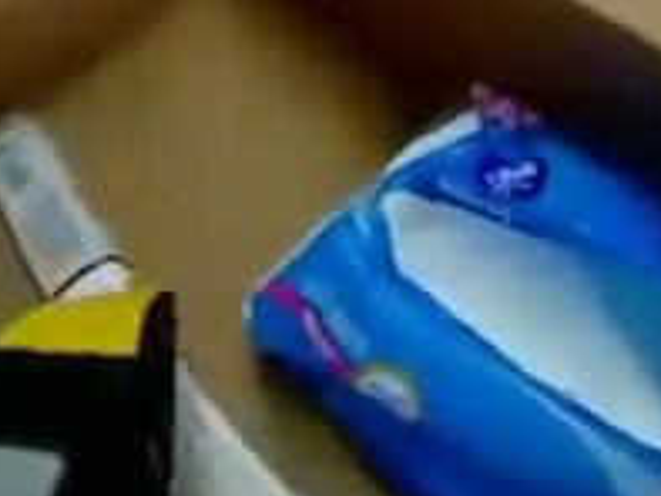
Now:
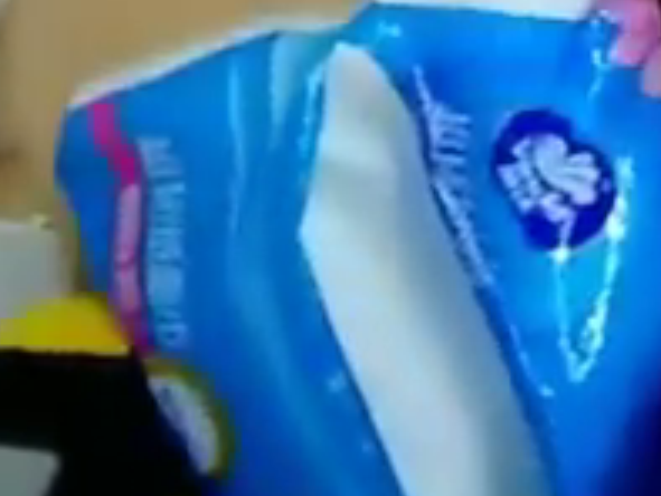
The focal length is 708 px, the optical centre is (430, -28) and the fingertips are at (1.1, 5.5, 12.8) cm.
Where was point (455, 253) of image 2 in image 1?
[497, 224]
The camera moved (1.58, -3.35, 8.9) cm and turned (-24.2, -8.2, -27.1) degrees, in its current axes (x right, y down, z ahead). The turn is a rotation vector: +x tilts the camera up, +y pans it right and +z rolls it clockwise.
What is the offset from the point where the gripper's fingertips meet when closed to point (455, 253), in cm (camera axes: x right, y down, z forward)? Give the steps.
Same point in image 1: (497, 224)
Lens distortion: large, but it has little effect on this depth
With the camera's turn undone = (497, 224) rotated by (24.2, 8.2, 27.1) degrees = (542, -48)
Parallax in y = -48 - 253 = -301 px
Pixels from centre = -48 - (-28) = -20 px
Depth = (focal length × move down - pixels from centre × move ahead) / parallax = (708 × (-3.35) - (-20) × 8.9) / (-301) = (-2371.8 - (-178)) / (-301) = -2193.8 / (-301) = 7.3 cm
Right of the camera ≈ 0.3 cm
Down from the camera ≈ 3.1 cm
Offset = (right, down, depth) - fingertips = (0.3, 3.1, 7.3) - (1.1, 5.5, 12.8) = (-0.8, -2.4, -5.5) cm
Between the fingers? no
